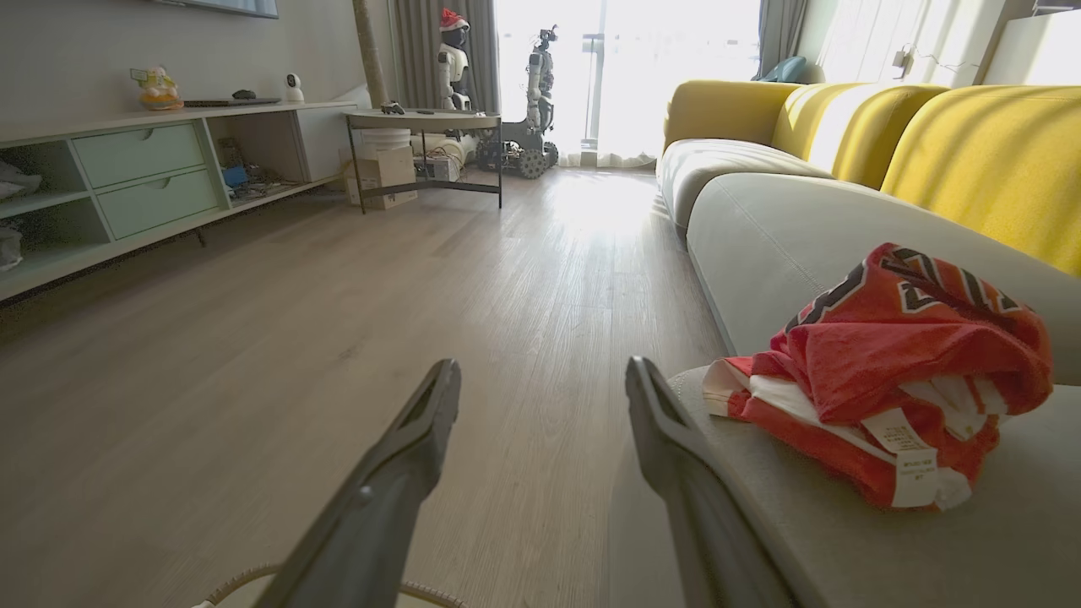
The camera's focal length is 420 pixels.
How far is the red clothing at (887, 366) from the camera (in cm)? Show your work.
Physical span ≈ 14.2 cm
Opposite edges: (830, 467), (947, 263)
Apparent span = √((947 - 830)² + (467 - 263)²) = 235 px
Distance from the camera = focal length · physical span / apparent span = 420 · 14.2 / 235 = 25.4 cm
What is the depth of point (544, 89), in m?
3.183
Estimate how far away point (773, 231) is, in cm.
89.5
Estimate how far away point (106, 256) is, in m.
1.234
